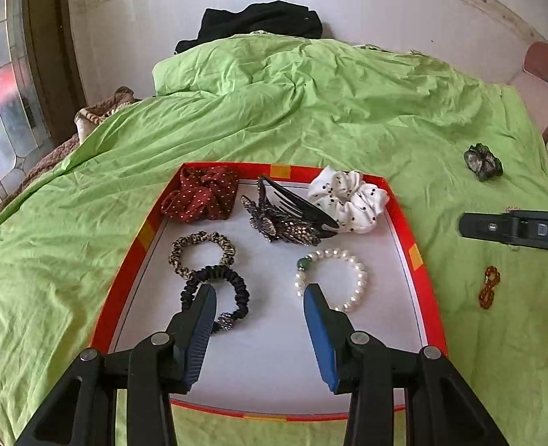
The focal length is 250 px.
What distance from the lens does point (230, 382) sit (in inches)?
5.83

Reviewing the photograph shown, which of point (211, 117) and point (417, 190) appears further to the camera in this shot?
point (211, 117)

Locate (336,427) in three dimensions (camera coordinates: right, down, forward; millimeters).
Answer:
(46, 140, 126)

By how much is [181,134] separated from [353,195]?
31.0 cm

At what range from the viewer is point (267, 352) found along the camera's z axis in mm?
166

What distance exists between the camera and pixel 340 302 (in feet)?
0.65

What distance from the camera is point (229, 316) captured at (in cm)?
17.5

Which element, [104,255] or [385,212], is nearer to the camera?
[104,255]

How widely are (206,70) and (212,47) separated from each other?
62 millimetres

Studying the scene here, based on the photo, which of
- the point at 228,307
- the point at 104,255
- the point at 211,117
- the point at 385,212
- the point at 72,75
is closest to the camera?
the point at 228,307

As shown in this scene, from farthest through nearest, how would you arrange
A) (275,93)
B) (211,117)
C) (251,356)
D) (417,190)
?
(275,93), (211,117), (417,190), (251,356)

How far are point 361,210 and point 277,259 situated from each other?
0.328ft

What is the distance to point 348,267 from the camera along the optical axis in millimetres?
223

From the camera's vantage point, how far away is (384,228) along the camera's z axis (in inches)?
10.48

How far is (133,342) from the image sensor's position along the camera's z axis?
0.16 metres

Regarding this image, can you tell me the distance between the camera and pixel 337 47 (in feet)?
1.51

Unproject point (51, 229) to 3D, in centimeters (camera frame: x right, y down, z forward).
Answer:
(-28.0, 0.7, 22.2)

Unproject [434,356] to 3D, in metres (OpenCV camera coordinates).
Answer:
(0.051, 0.041, 0.058)

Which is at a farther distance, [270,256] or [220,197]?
[220,197]

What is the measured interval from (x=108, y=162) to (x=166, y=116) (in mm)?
153

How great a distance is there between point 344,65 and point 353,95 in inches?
3.12

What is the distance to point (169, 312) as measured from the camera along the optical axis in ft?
0.59

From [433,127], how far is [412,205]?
28.9 cm
